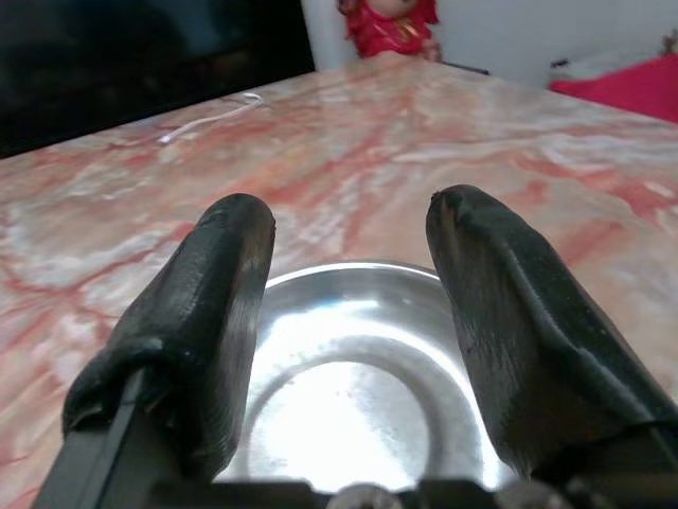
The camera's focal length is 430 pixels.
Give me the depth of point <185, 157>. Answer in millimeters.
580 mm

Compared to point <619, 192>, how much farther from the lens is point <51, 245> in millimeters?
110 mm

Depth to point <279, 355>, please. Answer in millimeters.
235 mm

